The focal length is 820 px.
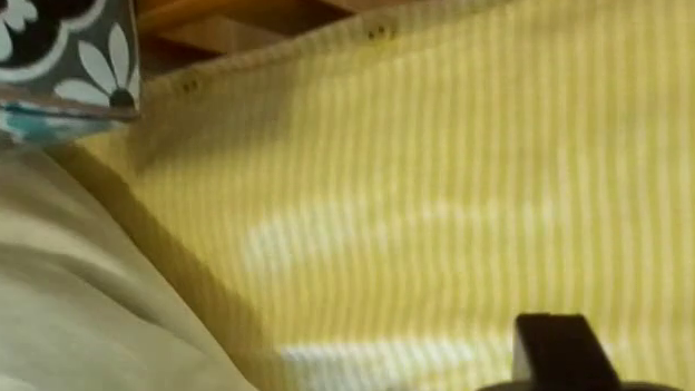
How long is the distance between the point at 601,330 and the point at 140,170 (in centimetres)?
25.4

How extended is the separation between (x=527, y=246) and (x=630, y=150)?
0.057 m

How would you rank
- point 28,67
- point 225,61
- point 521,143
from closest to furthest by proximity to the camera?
point 28,67 < point 521,143 < point 225,61

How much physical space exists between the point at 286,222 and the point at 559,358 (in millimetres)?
269

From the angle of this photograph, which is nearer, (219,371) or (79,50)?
(79,50)

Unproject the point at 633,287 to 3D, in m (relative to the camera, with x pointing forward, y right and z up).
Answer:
(0.315, 0.113, -0.037)

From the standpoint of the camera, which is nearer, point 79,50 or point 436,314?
point 79,50

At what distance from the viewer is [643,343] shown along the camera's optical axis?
12.28 inches

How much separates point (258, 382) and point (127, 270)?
88 millimetres

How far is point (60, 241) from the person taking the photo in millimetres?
366

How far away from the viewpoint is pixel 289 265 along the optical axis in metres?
0.399

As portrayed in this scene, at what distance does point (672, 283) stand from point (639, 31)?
3.95 inches

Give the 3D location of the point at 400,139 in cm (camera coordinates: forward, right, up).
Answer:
(37.5, 2.5, 2.5)

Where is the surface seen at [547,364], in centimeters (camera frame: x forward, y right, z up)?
(14.0, 3.5, -3.0)

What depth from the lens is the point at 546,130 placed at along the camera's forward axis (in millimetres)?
339

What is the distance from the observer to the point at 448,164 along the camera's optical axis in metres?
0.361

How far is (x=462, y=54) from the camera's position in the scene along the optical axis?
36.3 centimetres

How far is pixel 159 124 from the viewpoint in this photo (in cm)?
44.3

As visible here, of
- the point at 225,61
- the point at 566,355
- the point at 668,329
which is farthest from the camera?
the point at 225,61

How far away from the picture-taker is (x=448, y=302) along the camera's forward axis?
0.357m

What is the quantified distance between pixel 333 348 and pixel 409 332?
4.2 cm

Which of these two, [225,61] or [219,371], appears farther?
[225,61]

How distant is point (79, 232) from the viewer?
38.2cm
